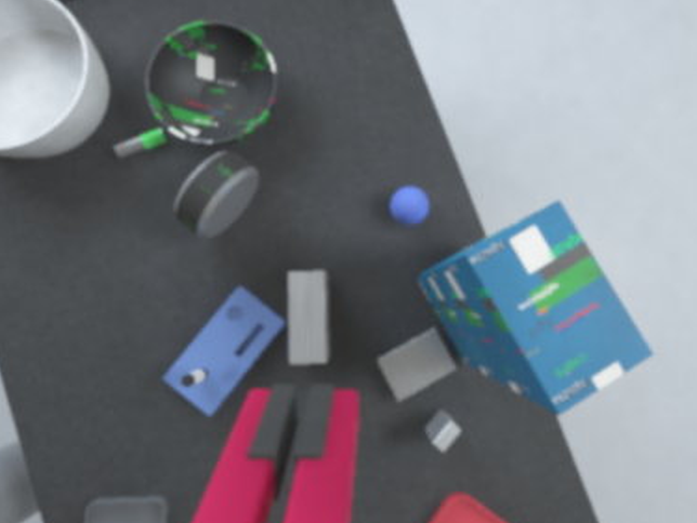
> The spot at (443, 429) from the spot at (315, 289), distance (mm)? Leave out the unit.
176
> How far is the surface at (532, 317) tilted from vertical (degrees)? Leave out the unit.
90
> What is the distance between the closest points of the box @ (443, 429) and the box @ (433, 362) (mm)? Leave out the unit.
31
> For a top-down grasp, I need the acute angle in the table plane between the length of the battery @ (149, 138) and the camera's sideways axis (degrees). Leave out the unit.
23
